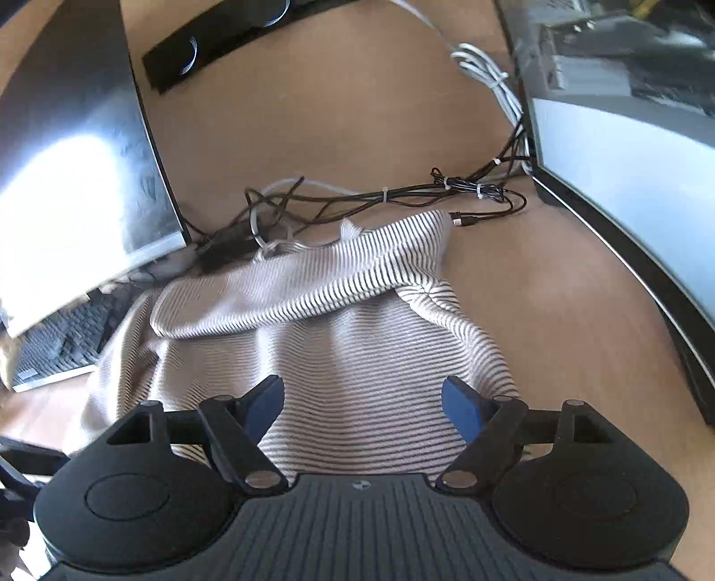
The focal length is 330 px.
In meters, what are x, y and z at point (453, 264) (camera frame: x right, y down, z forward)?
(0.074, -0.039, 0.277)

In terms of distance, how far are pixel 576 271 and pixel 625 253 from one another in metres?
0.048

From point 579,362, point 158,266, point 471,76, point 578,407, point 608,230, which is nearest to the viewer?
point 578,407

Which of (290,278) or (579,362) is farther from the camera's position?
(290,278)

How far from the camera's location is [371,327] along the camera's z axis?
8.73 inches

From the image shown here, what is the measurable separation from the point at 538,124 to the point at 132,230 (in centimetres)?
44.7

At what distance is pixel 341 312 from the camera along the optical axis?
24.3 centimetres

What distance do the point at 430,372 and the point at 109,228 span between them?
36.6 centimetres

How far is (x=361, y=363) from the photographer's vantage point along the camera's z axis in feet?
0.652

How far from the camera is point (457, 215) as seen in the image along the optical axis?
338 mm

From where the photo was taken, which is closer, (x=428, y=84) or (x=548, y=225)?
(x=548, y=225)

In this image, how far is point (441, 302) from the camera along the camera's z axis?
0.672 feet

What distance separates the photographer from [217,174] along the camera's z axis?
1.421ft

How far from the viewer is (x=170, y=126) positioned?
0.387 m

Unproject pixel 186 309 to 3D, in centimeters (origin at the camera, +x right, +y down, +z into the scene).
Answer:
(-16.4, -0.1, 27.4)

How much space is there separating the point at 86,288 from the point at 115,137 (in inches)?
9.16

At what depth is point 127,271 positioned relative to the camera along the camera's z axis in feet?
1.052

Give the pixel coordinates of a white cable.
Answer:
[487, 76]

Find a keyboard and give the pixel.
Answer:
[58, 349]

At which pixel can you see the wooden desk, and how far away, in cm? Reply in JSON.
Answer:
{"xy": [340, 116], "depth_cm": 37.2}
